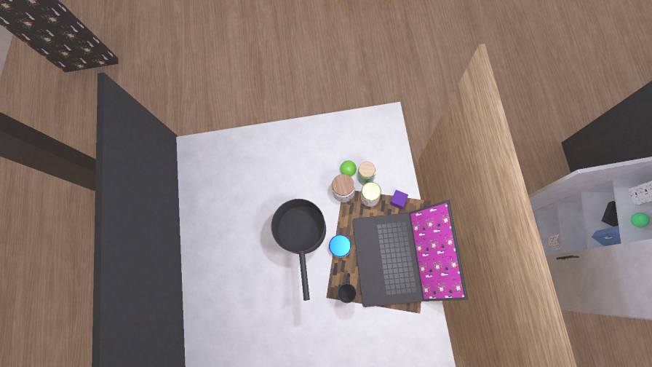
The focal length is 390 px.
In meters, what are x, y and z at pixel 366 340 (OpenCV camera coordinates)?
(0.147, 0.572, 1.411)

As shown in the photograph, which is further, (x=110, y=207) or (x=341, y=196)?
(x=341, y=196)

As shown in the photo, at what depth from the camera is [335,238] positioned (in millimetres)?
1477

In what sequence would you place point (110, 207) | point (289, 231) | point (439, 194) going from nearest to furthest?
point (110, 207) → point (289, 231) → point (439, 194)

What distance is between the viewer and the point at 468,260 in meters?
1.807

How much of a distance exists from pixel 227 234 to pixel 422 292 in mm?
784

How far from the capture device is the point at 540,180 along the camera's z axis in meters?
2.462

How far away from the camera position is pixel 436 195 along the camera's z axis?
220.1 cm

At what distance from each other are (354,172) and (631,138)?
4.803ft

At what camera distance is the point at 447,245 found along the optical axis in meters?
1.331

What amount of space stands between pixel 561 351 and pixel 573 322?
1.425 metres

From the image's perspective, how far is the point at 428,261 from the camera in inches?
55.19

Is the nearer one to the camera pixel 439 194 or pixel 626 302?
pixel 626 302

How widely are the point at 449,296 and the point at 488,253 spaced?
1.089ft

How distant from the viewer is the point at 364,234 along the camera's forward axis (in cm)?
149.7

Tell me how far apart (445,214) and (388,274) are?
12.35 inches

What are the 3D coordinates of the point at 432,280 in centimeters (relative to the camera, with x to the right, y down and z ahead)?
(38.1, 34.7, 138.2)

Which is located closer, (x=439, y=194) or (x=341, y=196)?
(x=341, y=196)

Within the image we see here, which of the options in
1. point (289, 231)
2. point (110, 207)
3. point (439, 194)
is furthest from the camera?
point (439, 194)

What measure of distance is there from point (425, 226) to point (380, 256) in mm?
204

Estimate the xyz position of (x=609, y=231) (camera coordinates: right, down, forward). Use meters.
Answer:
(1.170, 0.200, 1.595)

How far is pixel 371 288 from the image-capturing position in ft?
4.735

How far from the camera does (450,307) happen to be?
2293 millimetres
